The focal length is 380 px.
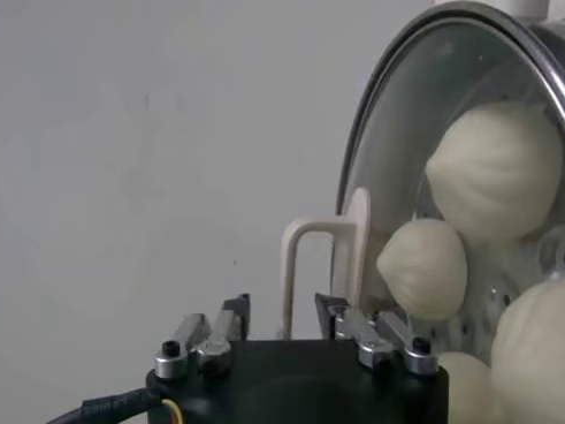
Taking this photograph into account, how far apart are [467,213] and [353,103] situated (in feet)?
1.154

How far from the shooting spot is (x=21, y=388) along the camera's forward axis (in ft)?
1.812

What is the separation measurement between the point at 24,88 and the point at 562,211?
2.001ft

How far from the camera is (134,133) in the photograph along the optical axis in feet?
1.701

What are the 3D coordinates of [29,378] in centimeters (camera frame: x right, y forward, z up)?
(-38.7, 55.1, -25.4)

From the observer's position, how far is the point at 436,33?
0.660ft

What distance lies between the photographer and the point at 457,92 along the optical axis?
24.0cm

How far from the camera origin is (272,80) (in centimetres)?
52.2

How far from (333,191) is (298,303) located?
0.173m

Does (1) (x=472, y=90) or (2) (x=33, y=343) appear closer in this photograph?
(1) (x=472, y=90)

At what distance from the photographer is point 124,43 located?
0.504 meters

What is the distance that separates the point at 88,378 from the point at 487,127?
24.18 inches

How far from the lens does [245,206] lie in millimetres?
541

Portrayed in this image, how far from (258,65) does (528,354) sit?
0.468 meters

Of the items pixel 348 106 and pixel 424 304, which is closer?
pixel 424 304

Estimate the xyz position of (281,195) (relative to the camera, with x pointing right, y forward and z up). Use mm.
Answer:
(-2, 543, 24)

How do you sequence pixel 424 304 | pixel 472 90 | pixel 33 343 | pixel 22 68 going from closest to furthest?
pixel 472 90, pixel 424 304, pixel 22 68, pixel 33 343

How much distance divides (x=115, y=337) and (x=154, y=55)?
1.342ft

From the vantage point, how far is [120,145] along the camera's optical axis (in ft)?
1.705

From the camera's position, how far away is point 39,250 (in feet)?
1.742

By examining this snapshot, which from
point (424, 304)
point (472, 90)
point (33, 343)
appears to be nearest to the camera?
point (472, 90)

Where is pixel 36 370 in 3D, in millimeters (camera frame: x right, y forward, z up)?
(-375, 551, -241)

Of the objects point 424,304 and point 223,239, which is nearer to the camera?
point 424,304
